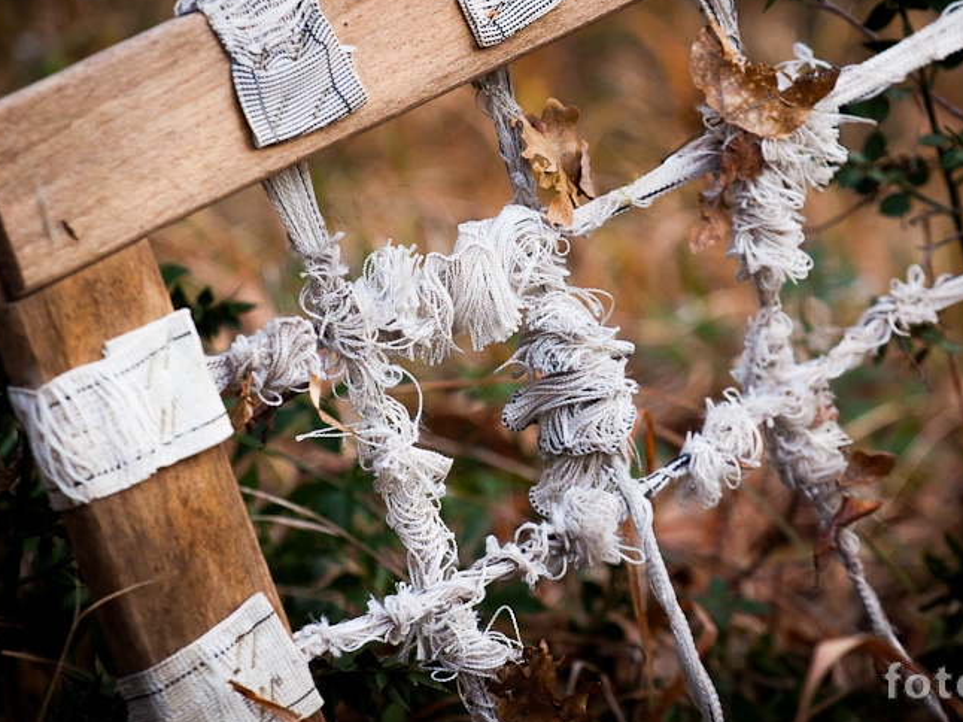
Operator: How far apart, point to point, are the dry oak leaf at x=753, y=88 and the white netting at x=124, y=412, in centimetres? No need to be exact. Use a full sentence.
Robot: The dry oak leaf at x=753, y=88 and the white netting at x=124, y=412 sit about 24 cm from each other.
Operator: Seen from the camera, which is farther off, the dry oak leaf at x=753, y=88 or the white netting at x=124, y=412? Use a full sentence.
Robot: Of the dry oak leaf at x=753, y=88 and the white netting at x=124, y=412, the one with the larger depth is the dry oak leaf.
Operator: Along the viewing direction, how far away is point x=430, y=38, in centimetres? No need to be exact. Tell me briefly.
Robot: The image puts point x=430, y=38 at a depth of 42 cm.
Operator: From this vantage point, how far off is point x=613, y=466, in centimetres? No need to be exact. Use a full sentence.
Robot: From the viewpoint of this photo, point x=613, y=466 is 46 cm away.
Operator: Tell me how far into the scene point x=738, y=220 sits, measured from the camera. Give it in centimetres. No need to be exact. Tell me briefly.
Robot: In camera coordinates, point x=738, y=220 has a depth of 48 cm.
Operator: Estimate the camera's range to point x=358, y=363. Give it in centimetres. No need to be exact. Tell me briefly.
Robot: Along the camera's viewing axis, point x=358, y=363 is 43 cm out.
